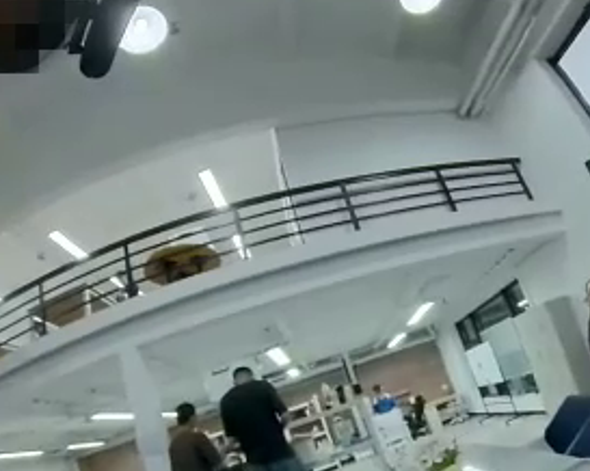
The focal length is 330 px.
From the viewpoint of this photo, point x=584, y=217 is 3.15 metres away.
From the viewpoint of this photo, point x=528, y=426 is 3.36 metres away.
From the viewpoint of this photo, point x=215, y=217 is 4.09 metres away.
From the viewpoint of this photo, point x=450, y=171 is 4.26 metres away.
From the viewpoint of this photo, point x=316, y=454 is 2.60 metres away.
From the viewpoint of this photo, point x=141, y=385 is 3.08 metres away.
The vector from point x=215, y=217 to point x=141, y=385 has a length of 1.98 metres.
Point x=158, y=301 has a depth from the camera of 3.34 metres.
